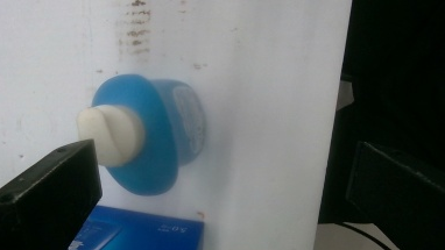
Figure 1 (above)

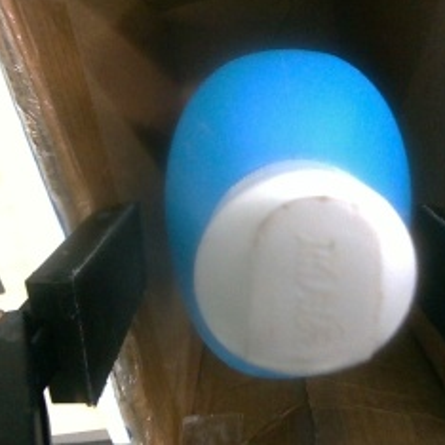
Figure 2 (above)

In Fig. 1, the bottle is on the left.
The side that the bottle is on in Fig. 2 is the right.
